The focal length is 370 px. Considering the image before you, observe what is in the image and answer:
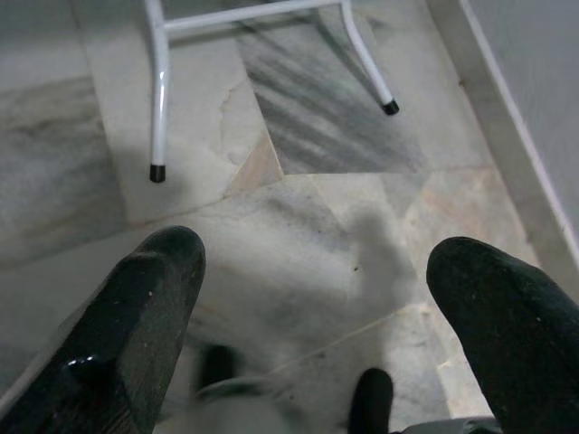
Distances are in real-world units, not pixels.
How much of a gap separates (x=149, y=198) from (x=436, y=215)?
56.8cm

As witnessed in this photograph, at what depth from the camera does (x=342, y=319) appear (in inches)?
26.45

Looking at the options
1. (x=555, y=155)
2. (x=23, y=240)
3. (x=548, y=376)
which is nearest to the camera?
(x=548, y=376)

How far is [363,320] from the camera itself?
680 mm

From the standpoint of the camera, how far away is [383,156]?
30.19 inches

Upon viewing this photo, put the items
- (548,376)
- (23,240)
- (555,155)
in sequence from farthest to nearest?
(555,155) → (23,240) → (548,376)

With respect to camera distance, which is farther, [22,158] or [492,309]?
[22,158]

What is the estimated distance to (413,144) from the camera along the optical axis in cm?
79.2

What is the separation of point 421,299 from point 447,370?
0.451 ft

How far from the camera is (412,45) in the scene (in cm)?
84.6

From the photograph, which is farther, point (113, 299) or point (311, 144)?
point (311, 144)

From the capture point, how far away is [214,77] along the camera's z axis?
0.73 metres

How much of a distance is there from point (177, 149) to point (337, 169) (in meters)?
0.31

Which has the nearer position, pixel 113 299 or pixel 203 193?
pixel 113 299

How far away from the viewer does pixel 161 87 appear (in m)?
0.62

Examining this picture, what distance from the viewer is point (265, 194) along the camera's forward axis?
0.69 metres

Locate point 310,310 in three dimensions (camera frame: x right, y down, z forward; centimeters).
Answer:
(3.5, 16.4, 66.3)

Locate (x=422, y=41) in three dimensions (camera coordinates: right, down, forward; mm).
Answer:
(308, -420, 854)

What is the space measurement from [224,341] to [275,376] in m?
0.11

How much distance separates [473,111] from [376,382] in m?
0.64

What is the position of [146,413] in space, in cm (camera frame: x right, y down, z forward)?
(-2.7, 3.6, 6.8)

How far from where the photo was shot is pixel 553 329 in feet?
0.20
